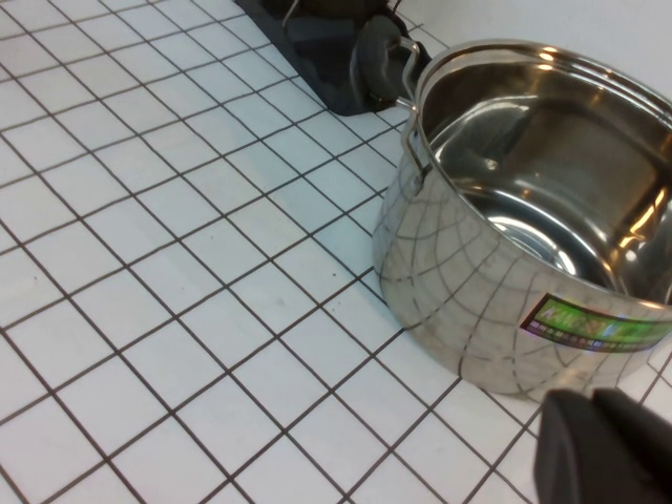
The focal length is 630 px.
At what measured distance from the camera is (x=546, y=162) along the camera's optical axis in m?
0.484

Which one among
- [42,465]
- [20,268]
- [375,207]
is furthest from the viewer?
[375,207]

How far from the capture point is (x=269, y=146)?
505 millimetres

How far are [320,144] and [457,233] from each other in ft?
0.713

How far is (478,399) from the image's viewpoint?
409mm

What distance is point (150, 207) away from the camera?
436 mm

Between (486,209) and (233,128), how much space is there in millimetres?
210

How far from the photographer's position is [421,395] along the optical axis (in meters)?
0.400

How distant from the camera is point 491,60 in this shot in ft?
1.383

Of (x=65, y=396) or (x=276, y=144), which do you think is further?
(x=276, y=144)

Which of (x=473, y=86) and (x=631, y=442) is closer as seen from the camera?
(x=631, y=442)

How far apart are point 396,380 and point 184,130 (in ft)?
0.822

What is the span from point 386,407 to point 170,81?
318 mm

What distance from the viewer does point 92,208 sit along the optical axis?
0.423 metres

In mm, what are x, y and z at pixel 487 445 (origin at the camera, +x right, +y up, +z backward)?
(94, -110, -390)

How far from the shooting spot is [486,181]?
0.500 m

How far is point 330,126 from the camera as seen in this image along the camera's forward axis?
541 millimetres

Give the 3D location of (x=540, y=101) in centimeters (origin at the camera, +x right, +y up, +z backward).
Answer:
(14.5, 11.6, -45.1)

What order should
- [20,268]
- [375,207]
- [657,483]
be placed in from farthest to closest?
[375,207]
[20,268]
[657,483]

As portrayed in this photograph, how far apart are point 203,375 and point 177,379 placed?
0.014 meters

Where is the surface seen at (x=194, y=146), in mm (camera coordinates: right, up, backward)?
(-105, 90, -483)

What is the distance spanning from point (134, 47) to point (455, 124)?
27.9 cm

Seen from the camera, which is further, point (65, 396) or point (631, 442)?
point (65, 396)
